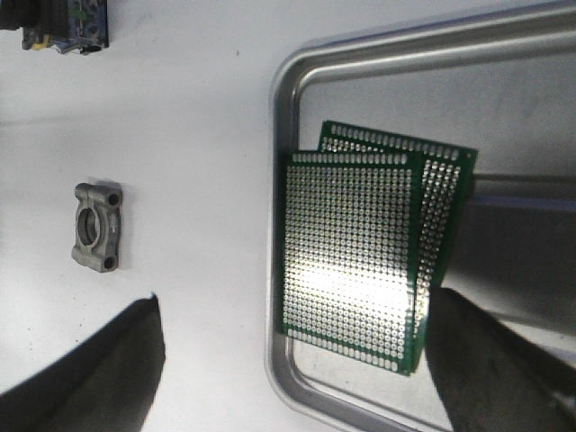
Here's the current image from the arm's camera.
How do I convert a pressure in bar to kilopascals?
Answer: Multiply by 100, since 1 bar is 100 kPa.
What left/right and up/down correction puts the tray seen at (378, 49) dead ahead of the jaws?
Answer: right by 3.0 centimeters / up by 6.7 centimeters
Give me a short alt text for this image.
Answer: Two green perforated boards overlap in a metal tray, with a small grey bracket on the white surface beside it.
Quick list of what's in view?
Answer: Green perfboards, tray, grey clamp-like part, partly visible electronics, dark gripper fingers
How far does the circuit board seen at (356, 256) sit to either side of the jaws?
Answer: right by 2.4 centimeters
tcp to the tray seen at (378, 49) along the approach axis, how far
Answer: around 7.1 centimeters
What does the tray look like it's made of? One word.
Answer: Metal
